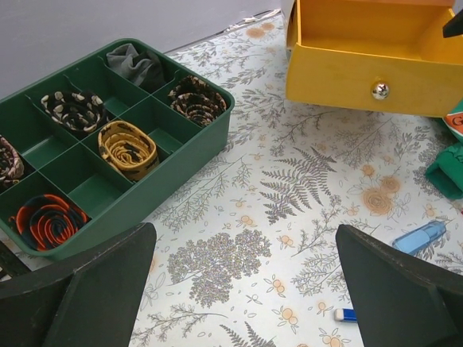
Input: Turning the image 90 degrees clockwise, in which half would the drawer seen at x=406, y=77 land, bottom or top?
Output: bottom
Input: Which side border of the image, right or left, has less space between it and the drawer seen at x=406, y=77?
Output: right
